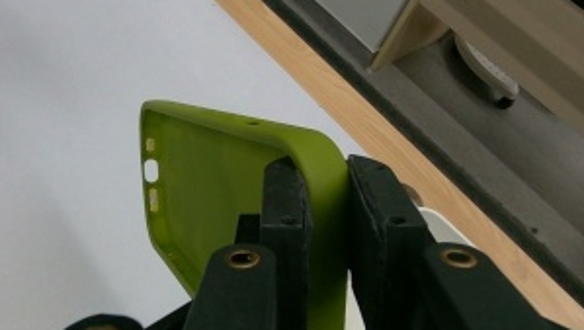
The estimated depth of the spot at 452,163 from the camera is 153.9 cm.
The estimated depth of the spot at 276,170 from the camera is 9.9 cm.
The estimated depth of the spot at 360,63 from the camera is 171.7 cm.
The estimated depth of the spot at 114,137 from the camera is 39.6 cm.
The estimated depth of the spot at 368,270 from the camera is 8.1 cm.
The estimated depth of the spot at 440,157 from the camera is 153.8 cm.
